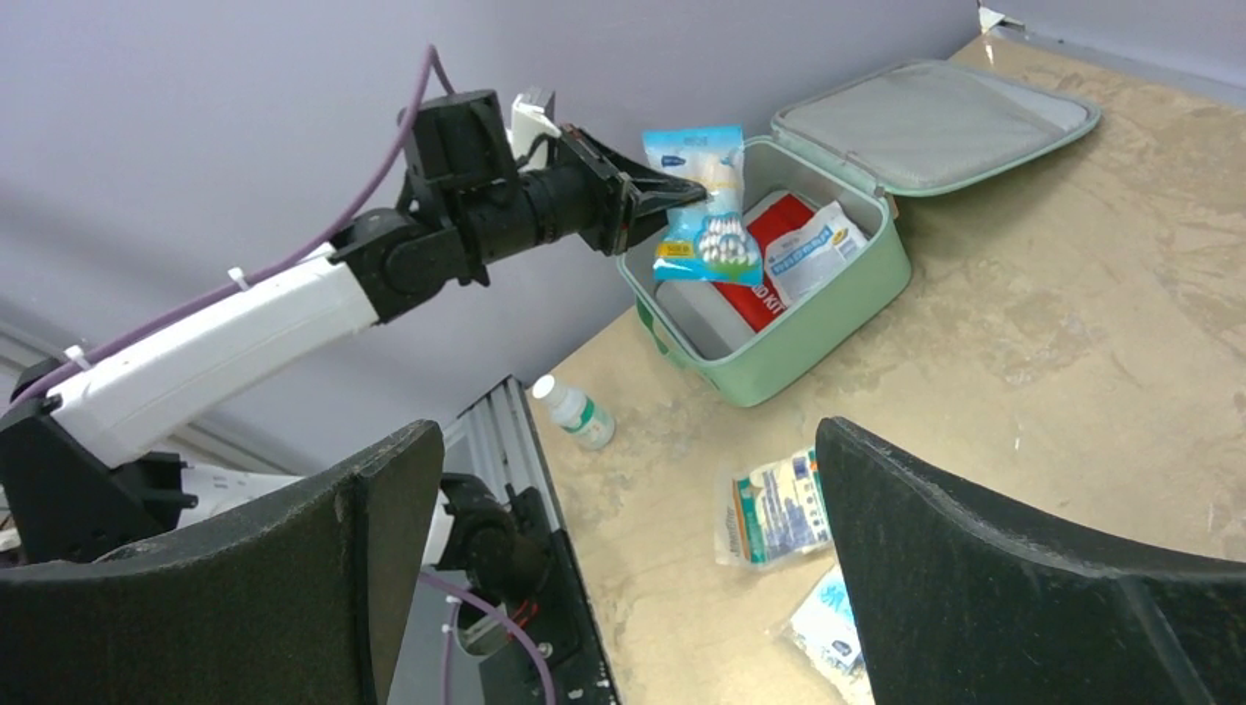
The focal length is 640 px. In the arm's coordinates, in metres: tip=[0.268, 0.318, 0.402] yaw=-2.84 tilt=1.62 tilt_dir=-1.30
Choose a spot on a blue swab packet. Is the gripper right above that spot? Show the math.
Blue swab packet: at (703, 206)
Spot straight below the gripper: below the picture
Error right in the picture ≈ -0.049 m
Error up in the picture ≈ 0.362 m
Picture right, in the arm's axes = (cos(yaw), sin(yaw)) = (cos(-2.84), sin(-2.84)) = (-0.955, -0.297)
Picture up, in the arm's axes = (-sin(yaw), cos(yaw)) = (0.297, -0.955)
Move = error right · picture right + error up · picture up = -0.049 · (-0.955, -0.297) + 0.362 · (0.297, -0.955) = (0.154, -0.331) m
Goal = tip + move = (0.268, 0.318) + (0.154, -0.331) = (0.422, -0.013) m
Distance to move = √(0.154² + (-0.331)²) = 0.365 m
Lined up (within 0.02 m)? 0.365 ≥ 0.02, so no
